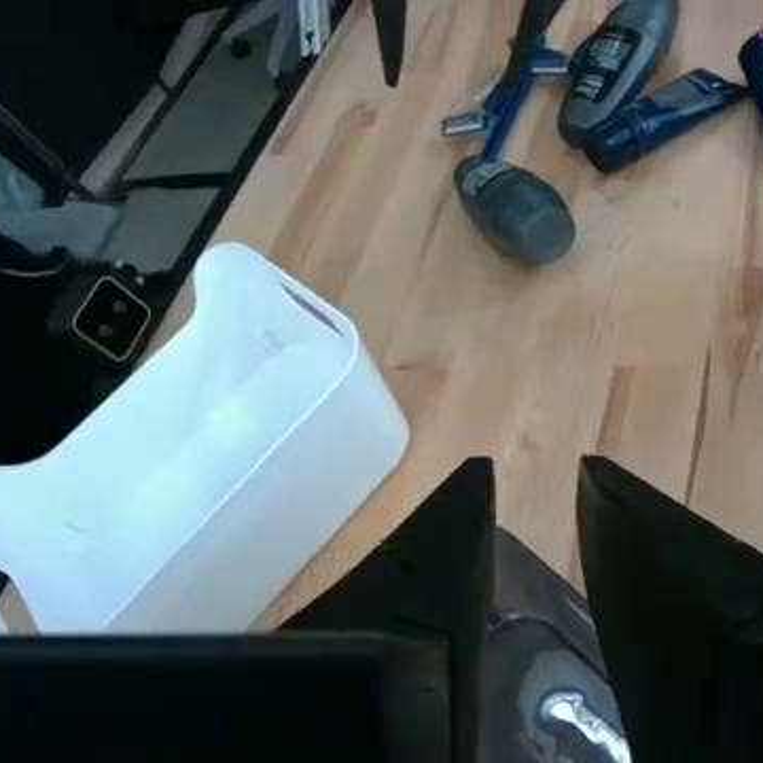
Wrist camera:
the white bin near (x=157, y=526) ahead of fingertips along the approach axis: 0.23 meters.
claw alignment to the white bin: 0.19 meters to the left, 0.16 meters down.
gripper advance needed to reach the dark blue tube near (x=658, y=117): 0.34 meters.
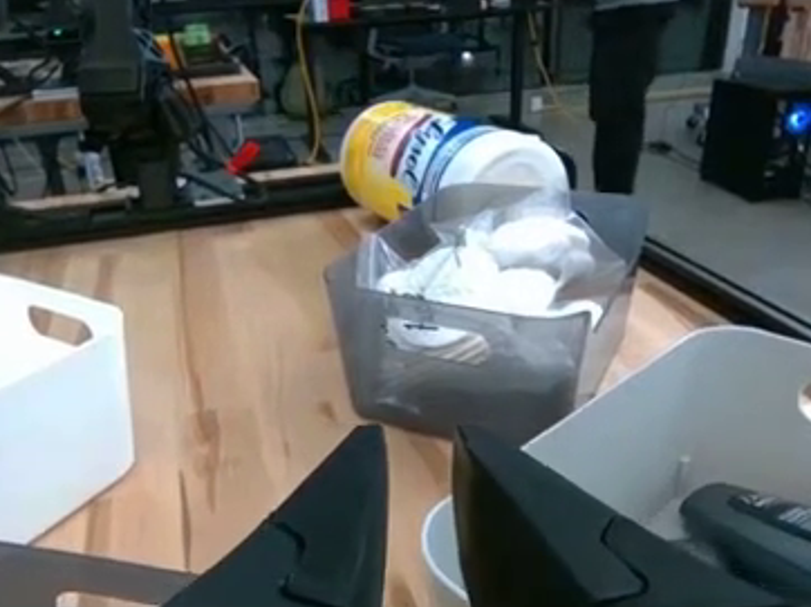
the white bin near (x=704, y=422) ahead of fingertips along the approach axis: 0.19 meters.
